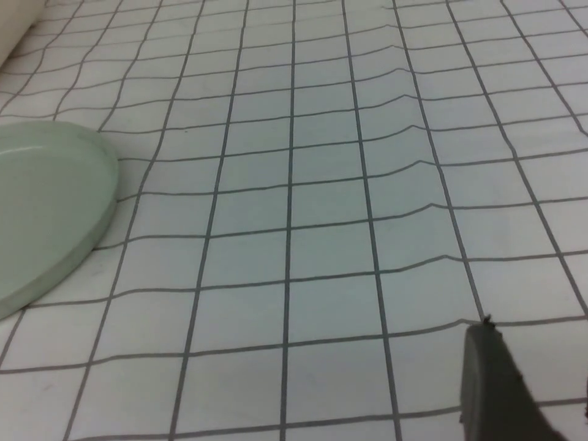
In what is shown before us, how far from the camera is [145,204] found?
36.0 centimetres

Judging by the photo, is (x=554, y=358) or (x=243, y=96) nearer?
(x=554, y=358)

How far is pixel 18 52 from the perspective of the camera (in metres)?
0.57

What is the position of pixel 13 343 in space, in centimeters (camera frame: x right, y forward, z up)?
(-14.3, 29.5, -6.3)

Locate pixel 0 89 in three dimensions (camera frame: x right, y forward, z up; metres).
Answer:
(-0.260, 0.516, 0.117)

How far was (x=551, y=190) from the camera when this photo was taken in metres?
0.31

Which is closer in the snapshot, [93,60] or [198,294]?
[198,294]

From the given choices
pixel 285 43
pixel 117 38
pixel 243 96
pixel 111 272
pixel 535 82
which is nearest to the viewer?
pixel 111 272

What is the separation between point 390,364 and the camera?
248mm

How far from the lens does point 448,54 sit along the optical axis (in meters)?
0.45

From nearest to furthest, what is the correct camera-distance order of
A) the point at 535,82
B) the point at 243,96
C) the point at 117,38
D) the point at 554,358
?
the point at 554,358 → the point at 535,82 → the point at 243,96 → the point at 117,38

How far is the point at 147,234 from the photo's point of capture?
1.113 feet

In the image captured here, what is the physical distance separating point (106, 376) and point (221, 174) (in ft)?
0.50

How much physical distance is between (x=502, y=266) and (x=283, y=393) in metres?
0.13

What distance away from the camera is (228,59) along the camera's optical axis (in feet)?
1.62

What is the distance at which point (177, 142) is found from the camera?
0.41m

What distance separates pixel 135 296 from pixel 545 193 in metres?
0.24

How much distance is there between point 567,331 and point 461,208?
0.09 m

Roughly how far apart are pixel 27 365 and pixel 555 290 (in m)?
0.26

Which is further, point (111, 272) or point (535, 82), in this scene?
point (535, 82)

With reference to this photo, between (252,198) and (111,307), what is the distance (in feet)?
0.34

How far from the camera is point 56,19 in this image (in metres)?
0.63

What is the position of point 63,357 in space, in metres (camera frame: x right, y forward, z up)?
(-0.113, 0.282, -0.068)
